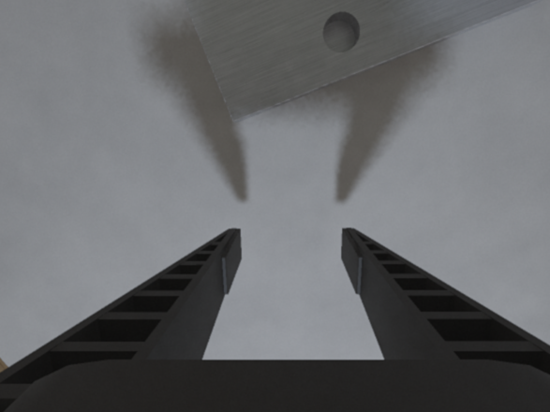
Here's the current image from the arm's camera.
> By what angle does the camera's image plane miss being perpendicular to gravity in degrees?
16 deg
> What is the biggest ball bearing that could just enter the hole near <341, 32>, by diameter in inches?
0.7 inches
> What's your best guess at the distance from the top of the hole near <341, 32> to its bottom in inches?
0.5 inches
